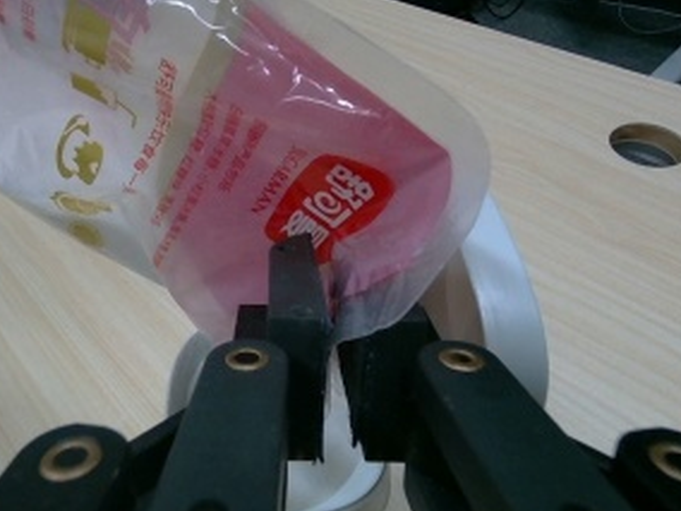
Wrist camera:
the point at (535,13) camera depth (inches): 66.8
the point at (207,99) camera depth (inches): 3.7
the point at (387,394) camera depth (inches): 3.1
the point at (540,202) camera depth (inches): 14.4
